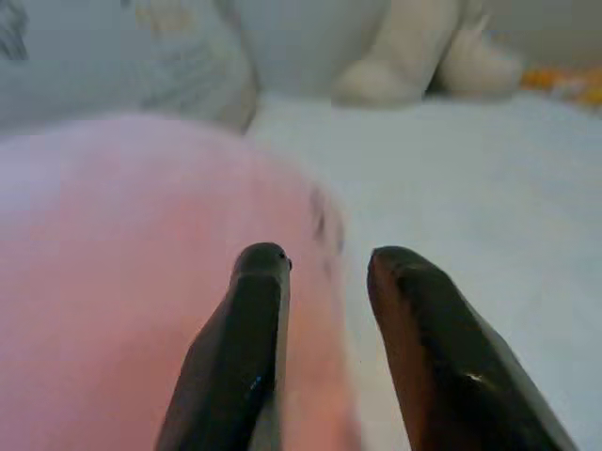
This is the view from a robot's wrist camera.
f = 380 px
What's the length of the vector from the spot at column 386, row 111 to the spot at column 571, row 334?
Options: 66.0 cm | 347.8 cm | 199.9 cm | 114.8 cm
66.0 cm
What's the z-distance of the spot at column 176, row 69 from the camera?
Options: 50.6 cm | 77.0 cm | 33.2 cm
50.6 cm
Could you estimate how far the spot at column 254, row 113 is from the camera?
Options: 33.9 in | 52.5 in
33.9 in
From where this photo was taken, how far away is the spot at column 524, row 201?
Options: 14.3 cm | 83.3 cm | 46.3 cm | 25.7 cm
46.3 cm
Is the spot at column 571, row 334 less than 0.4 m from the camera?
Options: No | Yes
Yes
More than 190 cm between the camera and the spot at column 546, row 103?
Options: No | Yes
No
